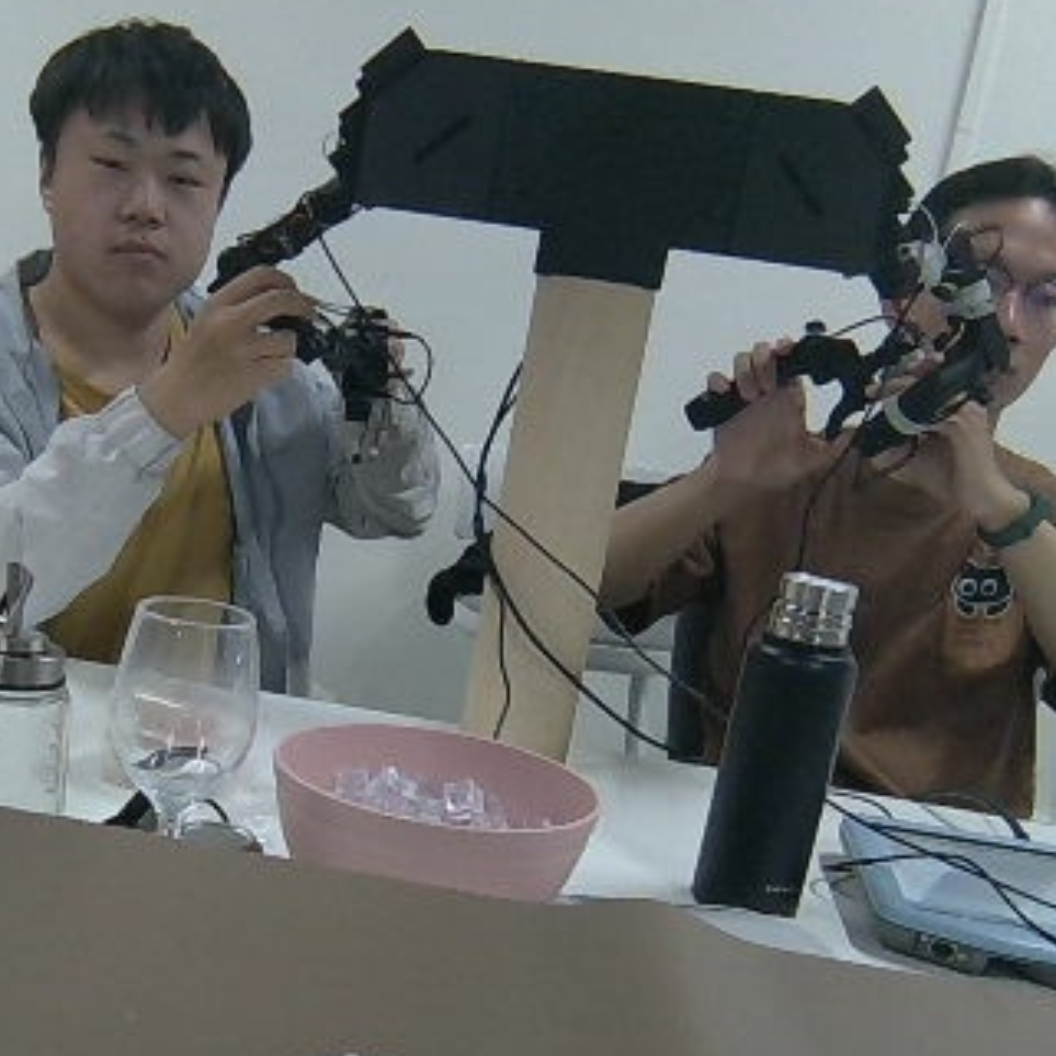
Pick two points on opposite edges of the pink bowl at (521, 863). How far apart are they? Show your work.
Physical size ≈ 17.8 cm
Opposite edges: (277, 778), (591, 833)
Size in the image = √((591 − 277)² + (833 − 778)²) = 319 px
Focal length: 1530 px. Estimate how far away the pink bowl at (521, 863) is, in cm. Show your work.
Distance = focal length × physical size ÷ size in the image = 1530 × 17.8 ÷ 319 = 85.4 cm
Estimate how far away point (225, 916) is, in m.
0.645
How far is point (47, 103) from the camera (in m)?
1.341
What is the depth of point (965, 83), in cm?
230.3
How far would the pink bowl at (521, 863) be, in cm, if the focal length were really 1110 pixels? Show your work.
Distance = focal length × physical size ÷ size in the image = 1110 × 17.8 ÷ 319 = 61.9 cm
